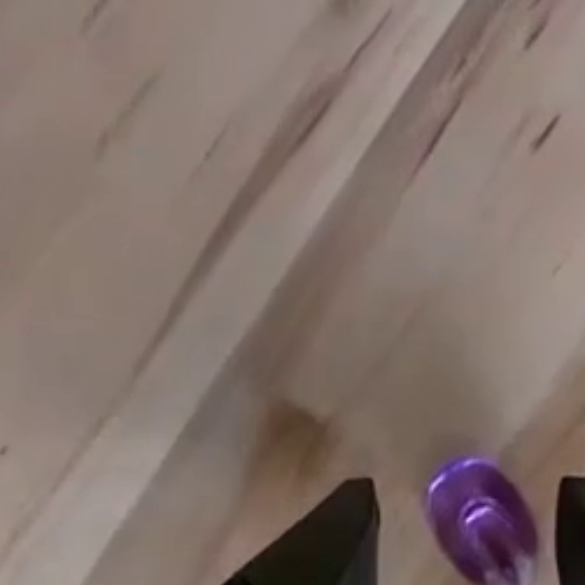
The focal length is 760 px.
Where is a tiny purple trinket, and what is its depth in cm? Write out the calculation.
Pixel: (481, 527)
Opposite edges: (447, 556), (525, 504)
Size in the image = sqrt((525 - 447)**2 + (556 - 504)**2) = 94 px
Physical size ~ 1.5 cm
Depth = focal length * physical size / size in the image = 760 * 1.5 / 94 = 12.1 cm
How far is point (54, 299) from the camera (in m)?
0.118
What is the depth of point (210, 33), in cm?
11.7
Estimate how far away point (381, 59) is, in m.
0.118
